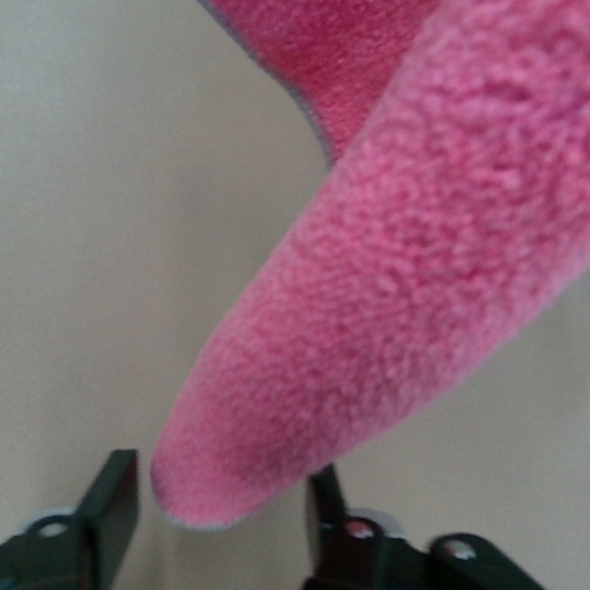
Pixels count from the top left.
I want to know the distance between the gripper fingertips and the pink cloth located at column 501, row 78. Use centimetres. Answer: Estimated at 13.1 cm.
